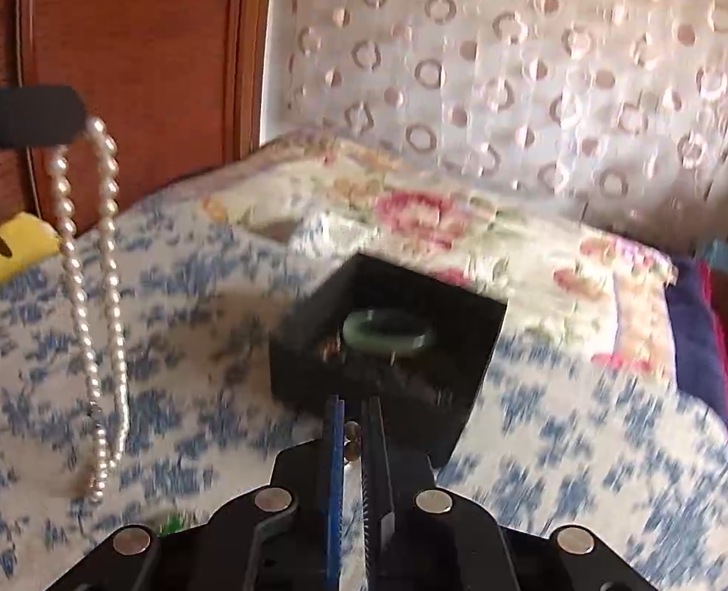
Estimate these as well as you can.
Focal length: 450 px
Prompt: what is distance of the surface at [201, 194] to the camera
A rough figure will do. Spell it out.
Response: one thousand seven millimetres

Prompt: what is distance of the surface at [257, 432] to the camera
A rough figure will do. Spell it out.
Response: two hundred seventy-seven millimetres

Prompt: what is distance of the surface at [294, 188] to the camera
A rough figure will do. Spell it out.
Response: one thousand two hundred seventeen millimetres

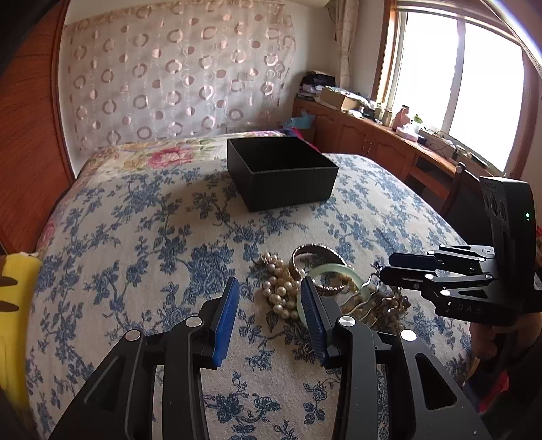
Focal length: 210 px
Prompt: what is distance of the surface at [203, 93] to the camera
A rough figure will do. Spell it out.
Response: one thousand five hundred ninety-two millimetres

Prompt: what is distance of the surface at [406, 251] to the camera
A rough figure will do. Spell it out.
Response: two hundred forty millimetres

Prompt: what is distance of the surface at [392, 358] to the camera
A rough figure will do. Spell it out.
Response: fifty-eight millimetres

